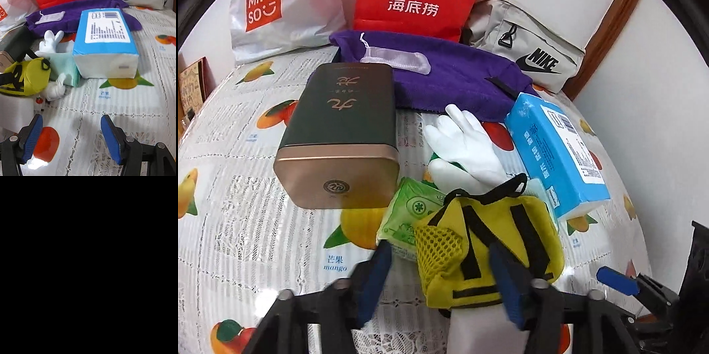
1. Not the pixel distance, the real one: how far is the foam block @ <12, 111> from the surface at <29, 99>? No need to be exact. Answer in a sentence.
It's about 3 centimetres.
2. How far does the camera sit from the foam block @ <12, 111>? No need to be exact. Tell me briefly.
13 centimetres, roughly.
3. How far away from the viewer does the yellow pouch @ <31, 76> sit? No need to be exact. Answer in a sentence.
The depth is 14 centimetres.
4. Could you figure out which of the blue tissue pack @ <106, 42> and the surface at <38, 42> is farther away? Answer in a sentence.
The surface at <38, 42> is more distant.
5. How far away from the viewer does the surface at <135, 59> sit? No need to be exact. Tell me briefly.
Around 14 centimetres.
